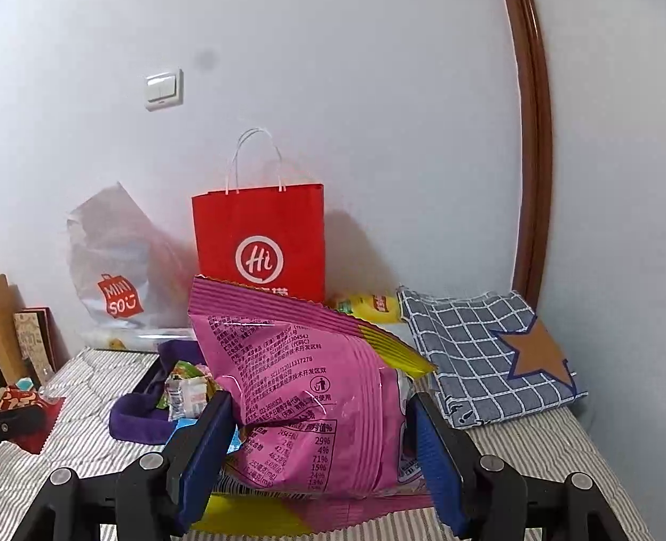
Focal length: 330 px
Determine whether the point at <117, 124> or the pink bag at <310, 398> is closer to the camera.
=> the pink bag at <310, 398>
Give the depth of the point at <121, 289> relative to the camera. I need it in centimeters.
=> 52.3 cm
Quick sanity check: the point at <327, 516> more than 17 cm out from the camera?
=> no
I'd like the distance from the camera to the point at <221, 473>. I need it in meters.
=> 0.088 m
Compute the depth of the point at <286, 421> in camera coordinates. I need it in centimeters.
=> 9.5 cm
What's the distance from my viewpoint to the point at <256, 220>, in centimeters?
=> 53.1 cm
